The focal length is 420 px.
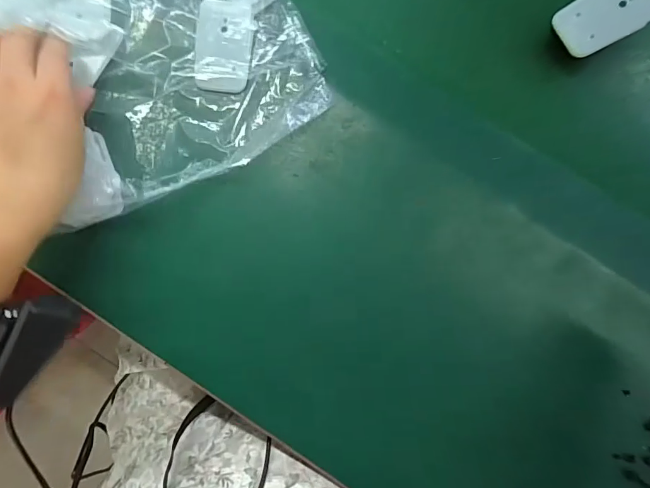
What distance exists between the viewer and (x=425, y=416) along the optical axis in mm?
372

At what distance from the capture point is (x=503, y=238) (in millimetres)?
344

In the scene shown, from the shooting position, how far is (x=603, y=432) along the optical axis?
1.114 feet

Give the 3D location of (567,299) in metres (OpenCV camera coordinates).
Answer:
(0.181, 0.041, 0.330)

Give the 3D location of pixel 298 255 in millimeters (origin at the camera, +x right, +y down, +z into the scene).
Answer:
(-26, 11, 395)

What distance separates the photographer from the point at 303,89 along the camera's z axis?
333 millimetres

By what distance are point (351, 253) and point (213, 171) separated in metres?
0.149

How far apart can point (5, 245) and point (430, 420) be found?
33.7 cm

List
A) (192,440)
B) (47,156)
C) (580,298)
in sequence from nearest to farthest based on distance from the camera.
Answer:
(47,156) < (580,298) < (192,440)

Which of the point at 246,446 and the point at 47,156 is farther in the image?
the point at 246,446

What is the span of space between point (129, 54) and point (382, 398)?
363 millimetres

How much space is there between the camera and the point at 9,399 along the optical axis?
25.3 cm

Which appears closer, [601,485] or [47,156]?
[47,156]

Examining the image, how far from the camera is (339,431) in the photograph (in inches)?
16.03

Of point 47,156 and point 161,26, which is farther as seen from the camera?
point 161,26

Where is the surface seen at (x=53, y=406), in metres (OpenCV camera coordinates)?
(-0.669, 0.399, 1.013)

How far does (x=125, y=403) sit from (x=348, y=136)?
0.351 m

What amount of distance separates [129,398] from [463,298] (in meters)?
0.345

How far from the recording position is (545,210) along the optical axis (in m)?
0.371

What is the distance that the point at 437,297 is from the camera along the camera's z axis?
0.376 m

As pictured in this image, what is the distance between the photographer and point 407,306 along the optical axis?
0.392m

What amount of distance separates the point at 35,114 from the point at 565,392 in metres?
0.411

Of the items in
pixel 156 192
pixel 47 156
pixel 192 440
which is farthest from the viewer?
pixel 192 440
